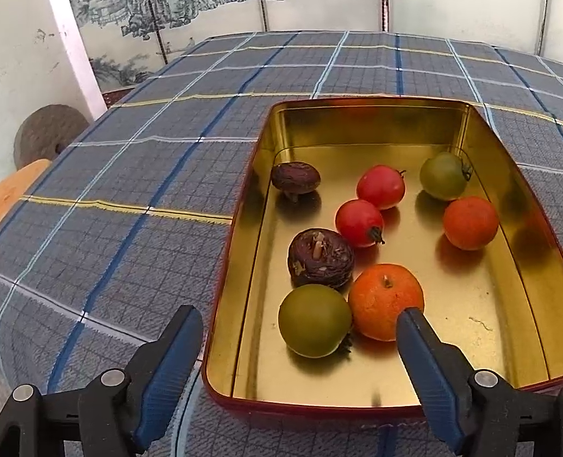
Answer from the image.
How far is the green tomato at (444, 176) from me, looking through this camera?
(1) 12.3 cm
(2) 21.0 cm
2
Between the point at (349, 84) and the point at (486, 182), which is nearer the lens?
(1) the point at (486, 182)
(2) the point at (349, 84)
1
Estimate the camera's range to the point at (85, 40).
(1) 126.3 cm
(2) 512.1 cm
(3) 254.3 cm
1
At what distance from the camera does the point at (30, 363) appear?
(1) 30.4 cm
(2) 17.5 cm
2
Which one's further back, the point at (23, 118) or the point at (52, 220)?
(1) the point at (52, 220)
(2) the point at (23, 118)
2
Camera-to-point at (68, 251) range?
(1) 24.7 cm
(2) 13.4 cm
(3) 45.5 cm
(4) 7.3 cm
1
